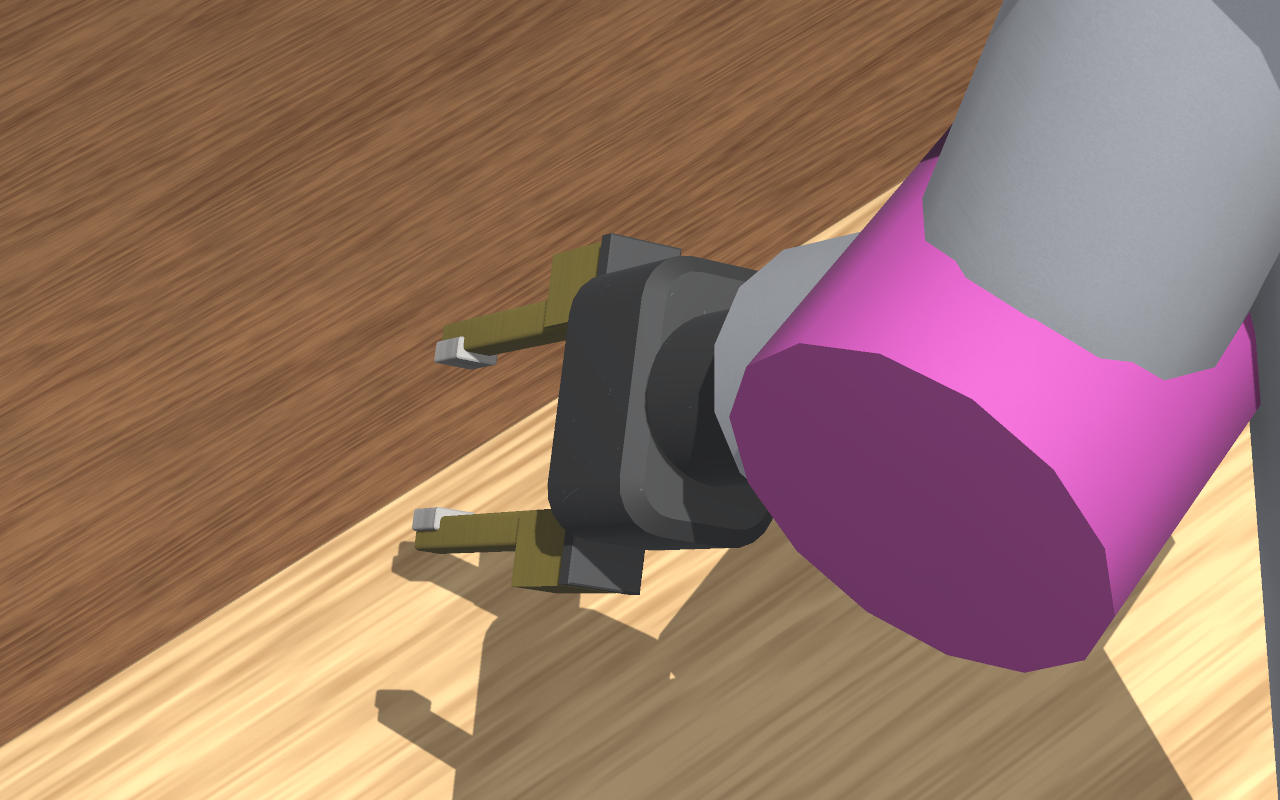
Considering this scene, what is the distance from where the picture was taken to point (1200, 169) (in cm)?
40.5

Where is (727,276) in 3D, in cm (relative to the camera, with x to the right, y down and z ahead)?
(2.0, -2.9, 59.2)

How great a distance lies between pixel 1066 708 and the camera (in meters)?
0.93

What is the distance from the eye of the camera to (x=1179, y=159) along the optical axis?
40.4cm

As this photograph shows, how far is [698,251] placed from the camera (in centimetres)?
196.4

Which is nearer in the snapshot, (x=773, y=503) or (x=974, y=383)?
(x=974, y=383)

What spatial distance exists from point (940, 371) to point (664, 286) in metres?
0.16

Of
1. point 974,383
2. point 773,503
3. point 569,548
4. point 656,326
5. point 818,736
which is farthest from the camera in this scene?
point 818,736

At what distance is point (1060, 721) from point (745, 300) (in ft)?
1.45

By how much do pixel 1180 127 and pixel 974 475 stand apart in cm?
7.4

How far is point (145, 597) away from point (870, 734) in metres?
0.96

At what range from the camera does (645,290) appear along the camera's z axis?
58.6 centimetres

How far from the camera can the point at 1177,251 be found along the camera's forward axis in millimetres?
418

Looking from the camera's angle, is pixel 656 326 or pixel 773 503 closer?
pixel 773 503

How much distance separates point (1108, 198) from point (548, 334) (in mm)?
277

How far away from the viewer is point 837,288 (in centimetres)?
45.5

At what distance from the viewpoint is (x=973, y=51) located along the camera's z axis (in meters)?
2.09

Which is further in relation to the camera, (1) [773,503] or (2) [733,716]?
(2) [733,716]

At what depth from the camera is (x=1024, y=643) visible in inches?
18.38

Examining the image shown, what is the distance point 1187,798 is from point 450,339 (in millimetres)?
345

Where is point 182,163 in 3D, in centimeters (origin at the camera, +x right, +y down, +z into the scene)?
(-37.0, -19.1, 205.2)

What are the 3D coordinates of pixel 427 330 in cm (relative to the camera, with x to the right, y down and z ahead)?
(-16.1, -5.3, 192.8)

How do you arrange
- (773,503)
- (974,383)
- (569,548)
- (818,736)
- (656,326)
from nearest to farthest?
1. (974,383)
2. (773,503)
3. (656,326)
4. (569,548)
5. (818,736)
